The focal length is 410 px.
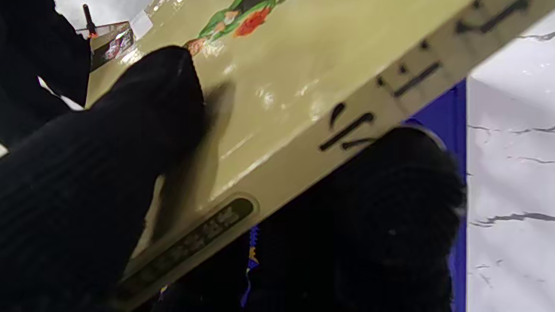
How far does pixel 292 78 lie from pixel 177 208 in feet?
0.12

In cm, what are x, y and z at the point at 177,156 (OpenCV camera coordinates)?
(-2.3, 0.0, 9.3)

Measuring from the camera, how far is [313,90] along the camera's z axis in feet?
0.27

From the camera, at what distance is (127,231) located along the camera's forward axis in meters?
0.07

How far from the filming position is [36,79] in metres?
0.20

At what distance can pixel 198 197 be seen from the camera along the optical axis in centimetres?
8.4

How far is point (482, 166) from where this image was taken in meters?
0.28

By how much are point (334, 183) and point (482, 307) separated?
27.3cm

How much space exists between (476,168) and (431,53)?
23.3 cm

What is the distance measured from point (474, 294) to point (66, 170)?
316 mm

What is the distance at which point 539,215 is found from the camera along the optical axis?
255 millimetres

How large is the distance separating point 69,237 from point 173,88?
0.138 feet

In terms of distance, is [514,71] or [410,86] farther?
[514,71]

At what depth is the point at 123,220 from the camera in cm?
6.6

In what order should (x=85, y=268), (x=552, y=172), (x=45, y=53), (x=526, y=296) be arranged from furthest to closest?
1. (x=526, y=296)
2. (x=552, y=172)
3. (x=45, y=53)
4. (x=85, y=268)

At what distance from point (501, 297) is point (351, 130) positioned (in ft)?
0.87

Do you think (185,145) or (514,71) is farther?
(514,71)

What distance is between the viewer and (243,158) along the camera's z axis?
82 millimetres

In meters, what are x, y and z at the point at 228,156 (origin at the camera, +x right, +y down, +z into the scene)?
(-0.011, 0.000, 0.087)

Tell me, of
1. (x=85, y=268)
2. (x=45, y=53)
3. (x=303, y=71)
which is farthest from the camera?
(x=45, y=53)

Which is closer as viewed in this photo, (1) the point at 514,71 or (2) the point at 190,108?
(2) the point at 190,108

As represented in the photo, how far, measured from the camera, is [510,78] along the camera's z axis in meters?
0.25

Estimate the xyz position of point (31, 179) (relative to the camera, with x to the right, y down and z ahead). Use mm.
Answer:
(-38, 4, 58)
